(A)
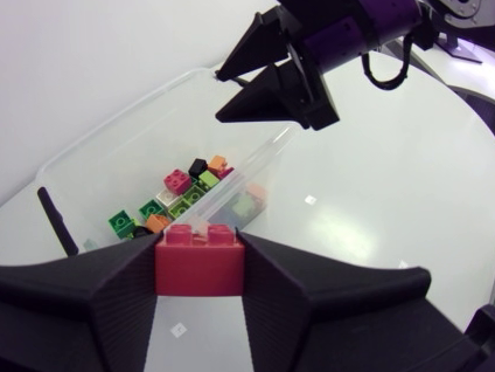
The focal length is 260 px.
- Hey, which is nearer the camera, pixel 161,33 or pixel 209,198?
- Pixel 209,198
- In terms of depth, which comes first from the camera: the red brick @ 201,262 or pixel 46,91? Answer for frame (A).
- The red brick @ 201,262
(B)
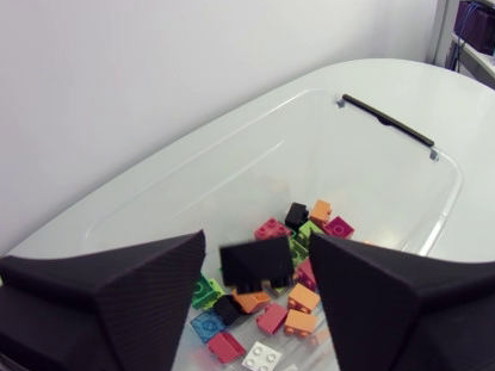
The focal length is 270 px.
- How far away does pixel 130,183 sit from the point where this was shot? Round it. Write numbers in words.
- Eighteen inches
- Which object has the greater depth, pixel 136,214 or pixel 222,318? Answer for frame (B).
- Pixel 222,318
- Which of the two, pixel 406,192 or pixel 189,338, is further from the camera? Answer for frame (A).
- Pixel 406,192
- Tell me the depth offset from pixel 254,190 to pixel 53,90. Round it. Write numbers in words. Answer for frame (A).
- Three inches
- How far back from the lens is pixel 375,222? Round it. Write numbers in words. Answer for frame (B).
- Twelve inches
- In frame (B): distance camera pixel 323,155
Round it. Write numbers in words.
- Thirteen inches
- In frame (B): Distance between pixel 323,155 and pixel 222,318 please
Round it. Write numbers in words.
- Nine inches
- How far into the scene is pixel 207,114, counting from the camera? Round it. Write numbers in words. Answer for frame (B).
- Twenty-two inches
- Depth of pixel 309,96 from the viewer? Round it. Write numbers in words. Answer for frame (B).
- Eleven inches
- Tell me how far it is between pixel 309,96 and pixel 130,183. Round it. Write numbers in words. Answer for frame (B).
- Fourteen inches
